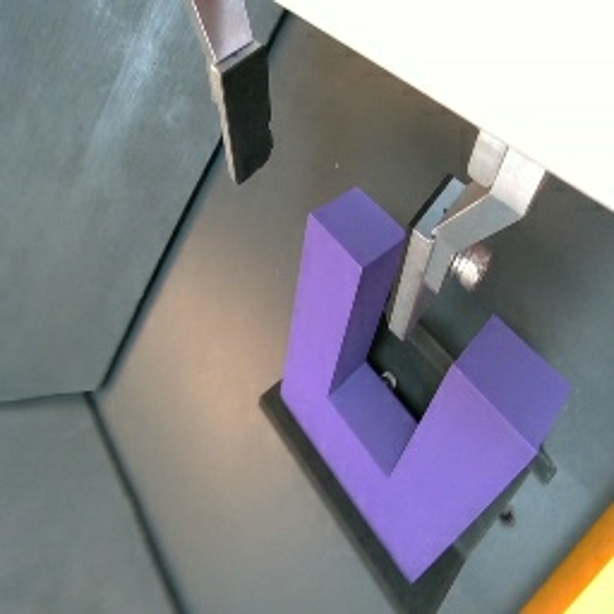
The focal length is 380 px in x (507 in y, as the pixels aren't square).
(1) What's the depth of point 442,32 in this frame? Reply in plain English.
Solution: In camera coordinates, point 442,32 has a depth of 63 mm.
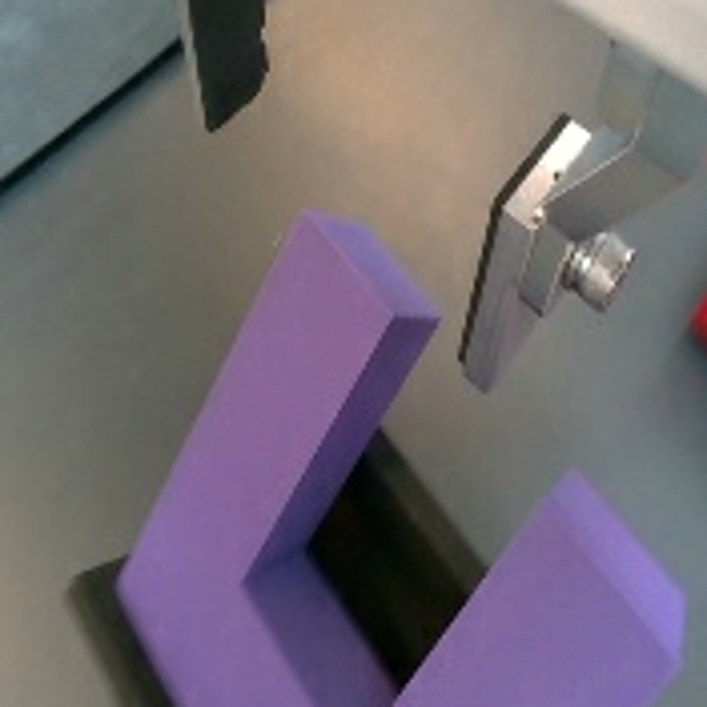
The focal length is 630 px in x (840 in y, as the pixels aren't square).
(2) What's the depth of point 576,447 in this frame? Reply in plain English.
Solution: In camera coordinates, point 576,447 has a depth of 223 mm.
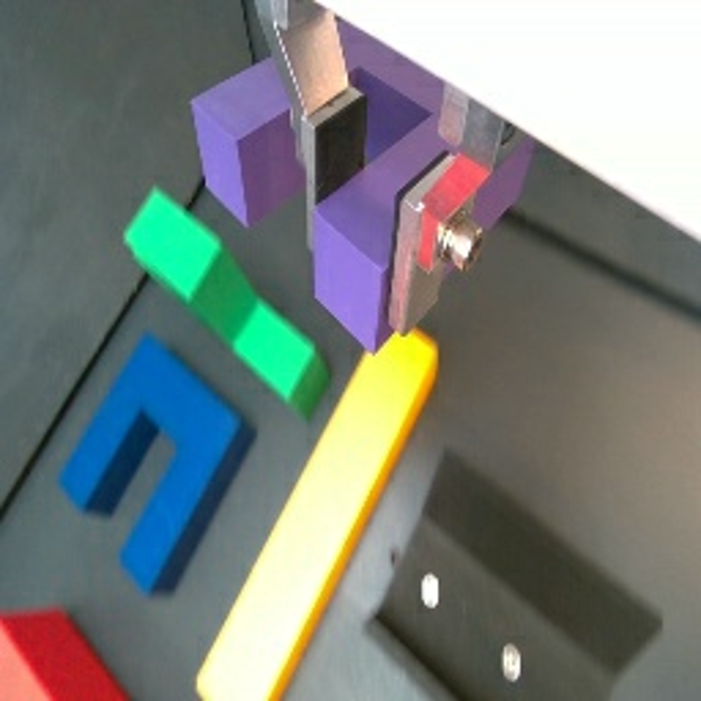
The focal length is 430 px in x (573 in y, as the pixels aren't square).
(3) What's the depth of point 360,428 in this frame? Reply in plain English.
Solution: In camera coordinates, point 360,428 has a depth of 260 mm.
